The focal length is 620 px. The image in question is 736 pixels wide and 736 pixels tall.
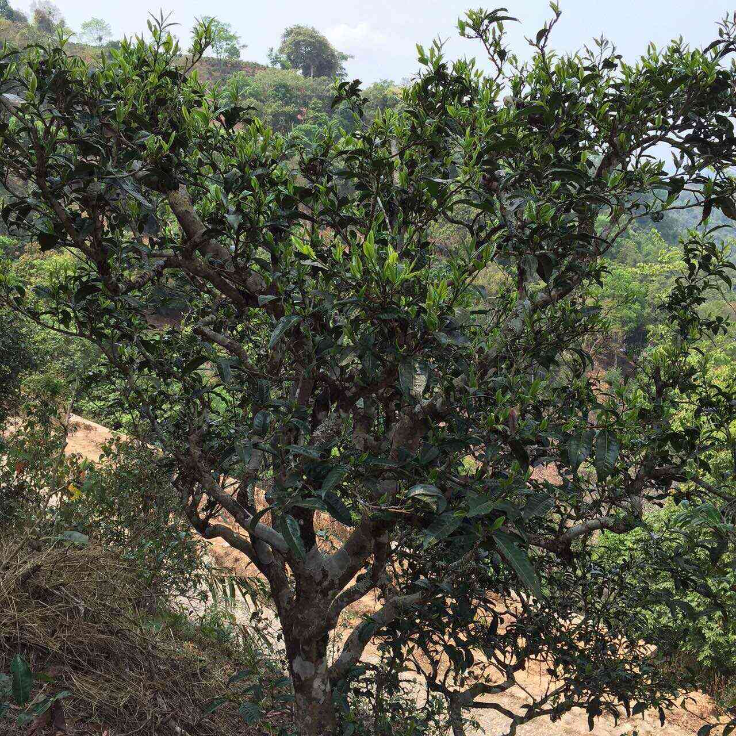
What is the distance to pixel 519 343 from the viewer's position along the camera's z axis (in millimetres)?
2328

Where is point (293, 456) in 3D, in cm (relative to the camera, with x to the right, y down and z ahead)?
(-26, 31, 215)

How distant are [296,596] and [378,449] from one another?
2.96 feet

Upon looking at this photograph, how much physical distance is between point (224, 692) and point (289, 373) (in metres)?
1.85

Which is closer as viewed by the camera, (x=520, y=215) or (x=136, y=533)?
(x=520, y=215)

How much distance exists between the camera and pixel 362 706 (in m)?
5.57

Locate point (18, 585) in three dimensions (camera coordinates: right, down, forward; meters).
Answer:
(-1.64, 1.02, 2.90)

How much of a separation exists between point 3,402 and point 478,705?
7.85 metres

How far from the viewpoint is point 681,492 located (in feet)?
7.66

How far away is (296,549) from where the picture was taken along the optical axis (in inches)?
68.4

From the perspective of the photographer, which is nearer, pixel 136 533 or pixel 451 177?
pixel 451 177

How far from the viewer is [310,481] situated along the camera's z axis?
1841 mm

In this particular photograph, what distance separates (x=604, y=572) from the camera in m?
3.10

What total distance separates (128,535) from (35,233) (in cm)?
422

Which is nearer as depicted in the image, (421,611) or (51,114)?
(51,114)

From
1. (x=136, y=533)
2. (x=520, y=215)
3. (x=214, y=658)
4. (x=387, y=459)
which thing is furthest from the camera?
(x=136, y=533)

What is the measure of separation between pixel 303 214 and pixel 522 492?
1.28 m

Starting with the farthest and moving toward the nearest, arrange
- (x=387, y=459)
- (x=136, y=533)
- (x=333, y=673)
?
(x=136, y=533)
(x=333, y=673)
(x=387, y=459)

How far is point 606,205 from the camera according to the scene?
2.29 m

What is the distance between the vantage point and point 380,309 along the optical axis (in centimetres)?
174

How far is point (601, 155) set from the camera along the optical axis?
8.83 ft

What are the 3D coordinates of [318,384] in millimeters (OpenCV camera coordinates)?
(-237, 81, 2945)

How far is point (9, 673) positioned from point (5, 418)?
21.7 ft
